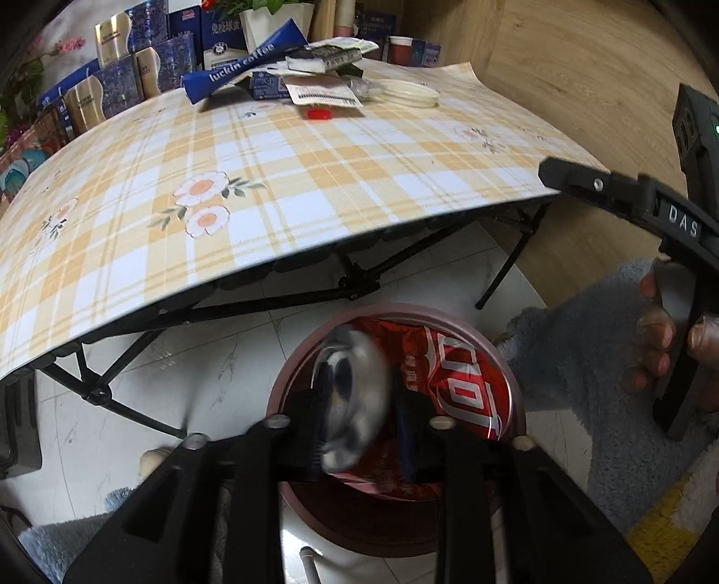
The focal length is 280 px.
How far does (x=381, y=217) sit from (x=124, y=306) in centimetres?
14.2

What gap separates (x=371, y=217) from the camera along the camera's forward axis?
14.4cm

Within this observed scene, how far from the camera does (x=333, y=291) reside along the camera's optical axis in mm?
330

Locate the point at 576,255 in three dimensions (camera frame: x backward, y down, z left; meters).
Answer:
(-0.614, -0.125, -0.639)

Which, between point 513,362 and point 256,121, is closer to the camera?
point 256,121

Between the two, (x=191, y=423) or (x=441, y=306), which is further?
(x=441, y=306)

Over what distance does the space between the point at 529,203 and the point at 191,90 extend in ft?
1.197

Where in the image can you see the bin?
(457, 382)

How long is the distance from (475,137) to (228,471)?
0.335 metres

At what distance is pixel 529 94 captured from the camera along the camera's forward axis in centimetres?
51.6

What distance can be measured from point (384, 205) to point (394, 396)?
10.4cm

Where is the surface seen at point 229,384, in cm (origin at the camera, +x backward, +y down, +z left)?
(-55.3, 19.2, 28.8)

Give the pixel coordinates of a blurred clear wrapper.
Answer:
(355, 395)

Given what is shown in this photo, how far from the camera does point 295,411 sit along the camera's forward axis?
0.283ft

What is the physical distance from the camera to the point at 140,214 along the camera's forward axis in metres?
0.133

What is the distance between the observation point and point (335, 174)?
0.165 meters

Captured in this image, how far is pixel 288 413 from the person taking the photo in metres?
0.086

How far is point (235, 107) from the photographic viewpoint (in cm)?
24.3

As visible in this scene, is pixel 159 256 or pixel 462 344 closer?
pixel 159 256
